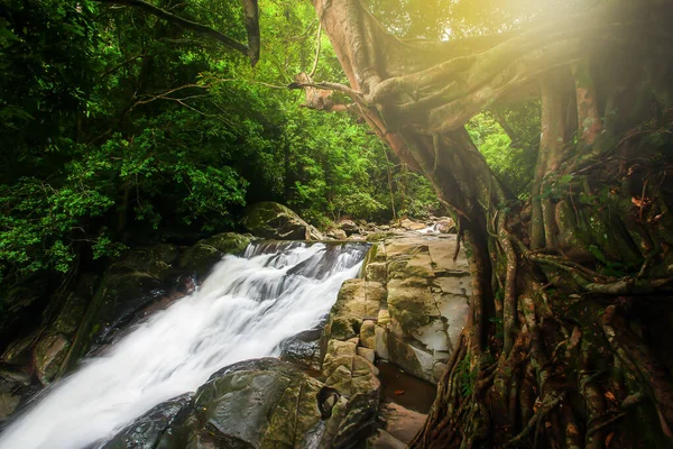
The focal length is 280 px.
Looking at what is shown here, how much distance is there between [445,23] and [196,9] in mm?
5187

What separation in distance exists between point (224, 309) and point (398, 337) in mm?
4830

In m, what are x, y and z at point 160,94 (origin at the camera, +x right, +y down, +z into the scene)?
(-4.63, -3.42, 7.39)

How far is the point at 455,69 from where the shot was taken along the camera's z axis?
3.02 meters

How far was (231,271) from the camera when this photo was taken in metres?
8.42

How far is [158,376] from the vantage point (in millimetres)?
5383

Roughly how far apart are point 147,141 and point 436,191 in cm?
662

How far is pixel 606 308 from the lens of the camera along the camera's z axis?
1894 millimetres

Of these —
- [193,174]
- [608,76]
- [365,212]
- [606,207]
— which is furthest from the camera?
[365,212]

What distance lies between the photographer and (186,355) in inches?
230

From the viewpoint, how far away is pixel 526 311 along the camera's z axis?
2416 millimetres

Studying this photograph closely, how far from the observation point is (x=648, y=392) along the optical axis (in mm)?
1571

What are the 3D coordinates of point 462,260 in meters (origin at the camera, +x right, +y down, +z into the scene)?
(2.06, 0.59, 4.57)

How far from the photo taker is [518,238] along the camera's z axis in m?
2.96

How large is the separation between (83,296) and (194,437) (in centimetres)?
708

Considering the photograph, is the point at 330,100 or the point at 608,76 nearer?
the point at 608,76

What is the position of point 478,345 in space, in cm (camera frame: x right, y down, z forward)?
(143, 121, 281)

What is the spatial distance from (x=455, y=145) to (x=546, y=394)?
290 cm

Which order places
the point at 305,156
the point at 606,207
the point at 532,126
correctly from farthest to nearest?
the point at 305,156
the point at 532,126
the point at 606,207

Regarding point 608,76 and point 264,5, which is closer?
point 608,76

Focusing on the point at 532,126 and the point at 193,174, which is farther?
the point at 193,174

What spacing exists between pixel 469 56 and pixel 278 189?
31.1 feet

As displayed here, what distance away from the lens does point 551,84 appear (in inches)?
115
